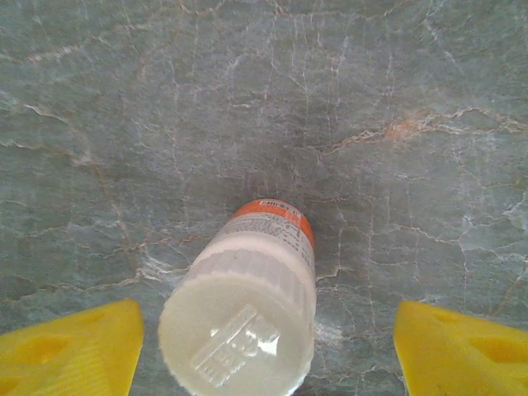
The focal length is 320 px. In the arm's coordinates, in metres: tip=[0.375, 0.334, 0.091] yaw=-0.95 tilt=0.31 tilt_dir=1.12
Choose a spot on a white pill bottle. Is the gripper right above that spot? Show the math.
White pill bottle: at (235, 332)
Going straight down, the gripper lands at: (268, 316)
Offset right in the picture ≈ -0.007 m
Offset up in the picture ≈ 0.002 m
Picture right, in the arm's axes = (cos(yaw), sin(yaw)) = (cos(-0.95), sin(-0.95)) = (0.582, -0.813)
Picture up, in the arm's axes = (-sin(yaw), cos(yaw)) = (0.813, 0.582)
Move = offset right × picture right + offset up × picture up = -0.007 × (0.582, -0.813) + 0.002 × (0.813, 0.582) = (-0.002, 0.007) m
New position = tip + move = (0.375, 0.334) + (-0.002, 0.007) = (0.373, 0.341) m
Length of the move = √((-0.002)² + 0.007²) = 0.007 m
Lined up (within 0.02 m)? 0.007 < 0.02, so yes
